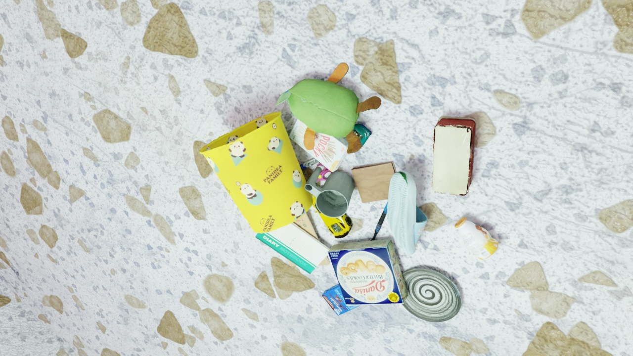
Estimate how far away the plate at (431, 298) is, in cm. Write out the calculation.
Endpoints: (402, 303), (461, 303)
Actual size: about 16.0 cm
Size in the image = 461 - 402 = 59 px
Focal length: about 450 px
Depth = focal length * actual size / size in the image = 450 * 16.0 / 59 = 122.0 cm
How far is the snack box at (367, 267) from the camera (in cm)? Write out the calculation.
Endpoints: (334, 271), (401, 271)
Actual size: about 18.8 cm
Size in the image = 401 - 334 = 67 px
Depth = focal length * actual size / size in the image = 450 * 18.8 / 67 = 126.3 cm
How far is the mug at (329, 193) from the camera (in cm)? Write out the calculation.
Endpoints: (341, 170), (326, 216)
Actual size: about 12.4 cm
Size in the image = sqrt((341 - 326)^2 + (216 - 170)^2) = 48 px
Depth = focal length * actual size / size in the image = 450 * 12.4 / 48 = 116.2 cm
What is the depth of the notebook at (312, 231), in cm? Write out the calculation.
Endpoints: (301, 216), (327, 265)
Actual size: about 16.7 cm
Size in the image = sqrt((327 - 301)^2 + (265 - 216)^2) = 55 px
Depth = focal length * actual size / size in the image = 450 * 16.7 / 55 = 136.6 cm
